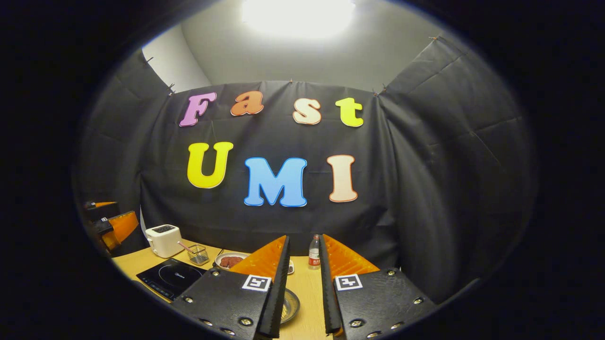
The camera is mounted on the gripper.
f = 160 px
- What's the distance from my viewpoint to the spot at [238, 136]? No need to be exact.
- 85 centimetres
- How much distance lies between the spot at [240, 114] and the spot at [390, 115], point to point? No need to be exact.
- 103 centimetres
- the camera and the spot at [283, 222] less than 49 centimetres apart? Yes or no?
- no
